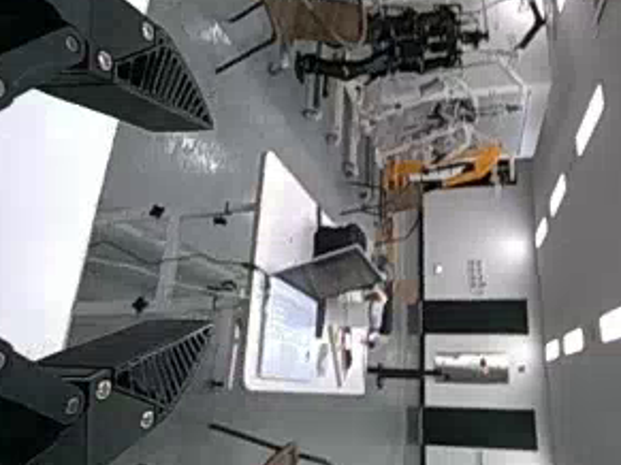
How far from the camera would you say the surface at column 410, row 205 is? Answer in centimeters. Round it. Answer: 491 centimeters
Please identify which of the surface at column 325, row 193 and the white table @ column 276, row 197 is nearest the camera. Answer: the white table @ column 276, row 197
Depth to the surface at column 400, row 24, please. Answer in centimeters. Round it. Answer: 298 centimeters
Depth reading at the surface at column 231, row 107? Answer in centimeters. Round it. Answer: 256 centimeters
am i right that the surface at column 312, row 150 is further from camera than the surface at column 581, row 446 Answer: no
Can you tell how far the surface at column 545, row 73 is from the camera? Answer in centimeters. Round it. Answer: 599 centimeters
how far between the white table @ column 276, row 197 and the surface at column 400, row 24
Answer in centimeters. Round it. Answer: 225 centimeters
